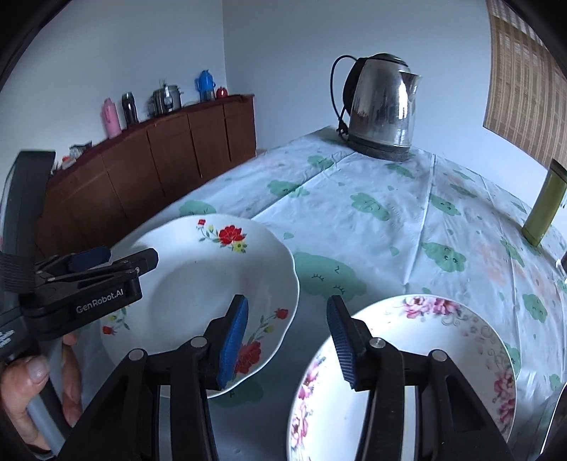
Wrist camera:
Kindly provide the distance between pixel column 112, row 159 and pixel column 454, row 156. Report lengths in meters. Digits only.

2.523

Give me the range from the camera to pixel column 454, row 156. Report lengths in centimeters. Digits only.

117.0

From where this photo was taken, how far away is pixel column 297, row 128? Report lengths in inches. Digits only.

74.9

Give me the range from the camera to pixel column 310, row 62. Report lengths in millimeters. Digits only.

1375

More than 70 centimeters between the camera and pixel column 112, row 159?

yes

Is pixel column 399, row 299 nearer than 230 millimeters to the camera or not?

yes

